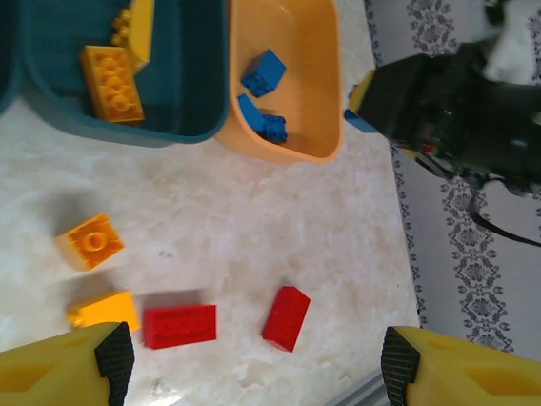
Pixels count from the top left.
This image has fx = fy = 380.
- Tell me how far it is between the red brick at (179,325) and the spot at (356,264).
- 297 mm
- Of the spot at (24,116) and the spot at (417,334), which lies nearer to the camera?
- the spot at (417,334)
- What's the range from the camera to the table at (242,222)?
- 410 mm
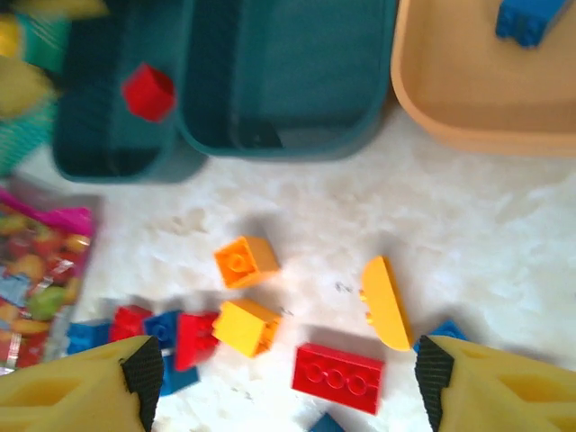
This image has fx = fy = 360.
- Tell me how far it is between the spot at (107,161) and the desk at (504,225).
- 384 mm
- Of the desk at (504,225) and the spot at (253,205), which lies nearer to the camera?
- the desk at (504,225)
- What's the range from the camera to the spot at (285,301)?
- 298 mm
